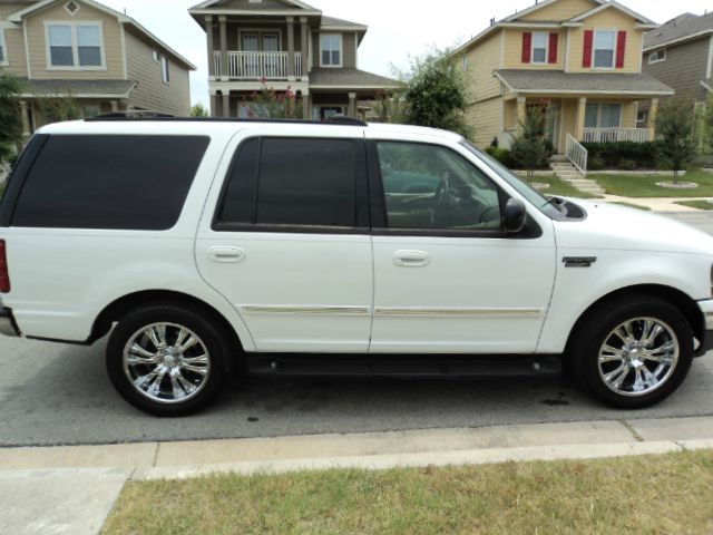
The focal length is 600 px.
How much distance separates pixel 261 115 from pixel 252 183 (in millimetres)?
17105

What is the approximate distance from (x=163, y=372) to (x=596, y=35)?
27.7 meters

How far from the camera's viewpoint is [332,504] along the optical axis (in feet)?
9.21

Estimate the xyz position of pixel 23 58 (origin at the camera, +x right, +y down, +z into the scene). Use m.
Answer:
(-13.84, -8.69, 25.08)

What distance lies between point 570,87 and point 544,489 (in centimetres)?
2504

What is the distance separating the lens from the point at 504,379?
4.39 meters

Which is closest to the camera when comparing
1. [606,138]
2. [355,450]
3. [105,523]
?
[105,523]

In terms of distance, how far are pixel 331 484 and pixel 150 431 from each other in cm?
149

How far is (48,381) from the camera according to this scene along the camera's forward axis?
4676 mm

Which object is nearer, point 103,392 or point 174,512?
point 174,512

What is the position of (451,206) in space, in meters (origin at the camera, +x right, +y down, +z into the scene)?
(0.62, -0.39, 3.90)

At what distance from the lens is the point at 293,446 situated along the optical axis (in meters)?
3.66

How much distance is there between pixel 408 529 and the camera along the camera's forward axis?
2.63m

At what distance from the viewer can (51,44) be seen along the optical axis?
2447cm

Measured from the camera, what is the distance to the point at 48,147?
12.6 ft

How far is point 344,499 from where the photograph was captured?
2.84 meters

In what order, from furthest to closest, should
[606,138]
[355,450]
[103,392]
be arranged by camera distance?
[606,138] → [103,392] → [355,450]

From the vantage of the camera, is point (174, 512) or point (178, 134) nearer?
point (174, 512)

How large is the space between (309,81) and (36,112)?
37.0 feet

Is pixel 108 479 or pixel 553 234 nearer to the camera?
pixel 108 479

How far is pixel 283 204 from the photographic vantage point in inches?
150

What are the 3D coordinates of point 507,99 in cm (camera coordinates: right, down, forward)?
(661, -734, 2639)

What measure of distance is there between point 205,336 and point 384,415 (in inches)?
51.8
